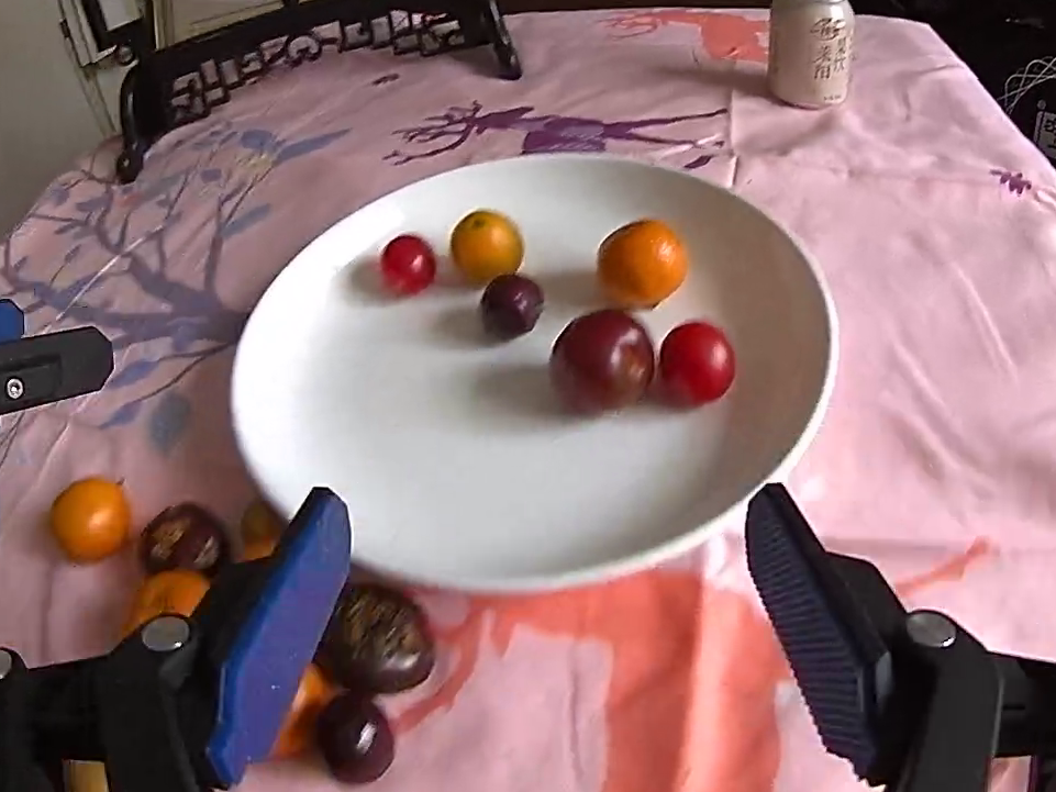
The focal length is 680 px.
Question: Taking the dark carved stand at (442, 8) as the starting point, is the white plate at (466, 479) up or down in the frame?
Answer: Down.

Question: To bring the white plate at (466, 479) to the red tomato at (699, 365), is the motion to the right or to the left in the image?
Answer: Right.

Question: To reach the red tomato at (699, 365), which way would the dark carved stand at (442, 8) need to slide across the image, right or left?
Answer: Right.

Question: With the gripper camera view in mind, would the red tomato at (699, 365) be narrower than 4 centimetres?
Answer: Yes.

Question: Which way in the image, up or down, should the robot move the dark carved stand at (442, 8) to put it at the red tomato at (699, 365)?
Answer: Down.

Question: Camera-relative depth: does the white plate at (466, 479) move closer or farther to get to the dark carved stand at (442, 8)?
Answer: Farther.

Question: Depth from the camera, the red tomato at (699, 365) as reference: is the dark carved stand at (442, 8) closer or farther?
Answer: Farther.

